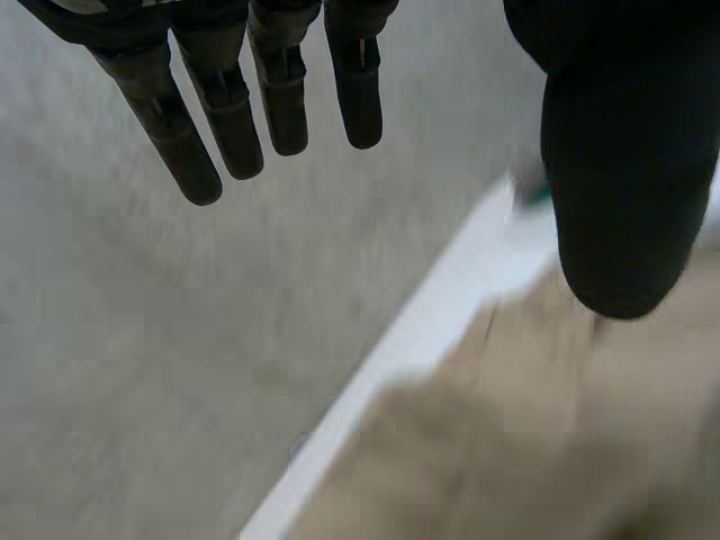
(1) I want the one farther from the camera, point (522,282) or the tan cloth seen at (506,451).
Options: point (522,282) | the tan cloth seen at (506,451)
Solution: point (522,282)
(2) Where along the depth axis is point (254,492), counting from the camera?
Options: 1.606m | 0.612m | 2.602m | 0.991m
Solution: 0.612m
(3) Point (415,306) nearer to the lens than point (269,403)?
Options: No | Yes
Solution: No
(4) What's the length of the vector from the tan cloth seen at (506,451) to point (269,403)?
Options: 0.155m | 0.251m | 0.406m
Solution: 0.406m
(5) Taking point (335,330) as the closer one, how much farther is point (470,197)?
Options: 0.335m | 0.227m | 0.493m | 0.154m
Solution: 0.227m
